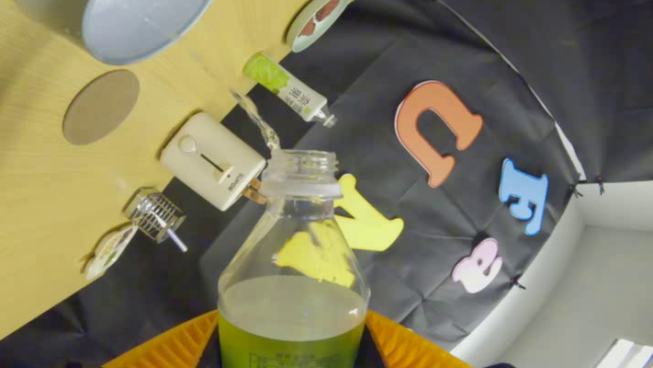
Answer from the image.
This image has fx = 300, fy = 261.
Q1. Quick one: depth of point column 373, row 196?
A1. roughly 89.9 cm

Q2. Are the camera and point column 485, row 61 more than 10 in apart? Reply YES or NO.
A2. YES

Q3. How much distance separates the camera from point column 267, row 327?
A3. roughly 8.9 cm

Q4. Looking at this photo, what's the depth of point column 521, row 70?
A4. roughly 92.6 cm

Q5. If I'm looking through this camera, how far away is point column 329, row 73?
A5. roughly 79.8 cm

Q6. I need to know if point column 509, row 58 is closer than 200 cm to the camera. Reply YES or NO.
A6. YES

